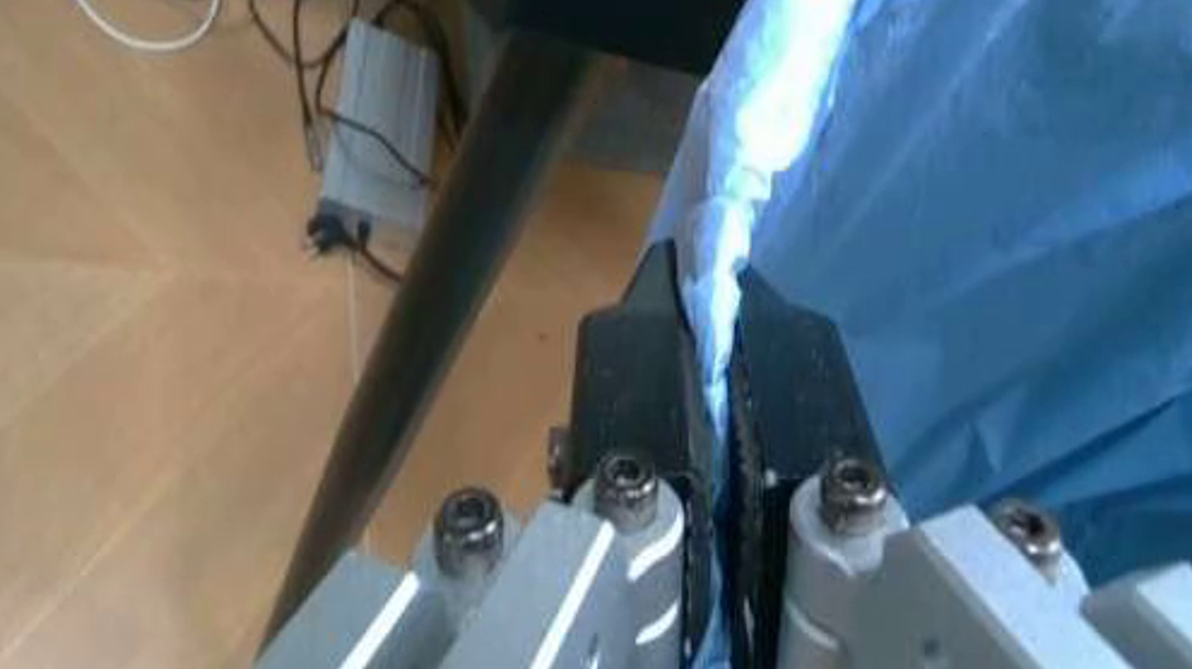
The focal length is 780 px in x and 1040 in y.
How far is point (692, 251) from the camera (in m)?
0.12
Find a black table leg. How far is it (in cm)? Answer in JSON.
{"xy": [521, 119], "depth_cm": 37.3}
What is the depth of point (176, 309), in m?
0.88
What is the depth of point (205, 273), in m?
0.92
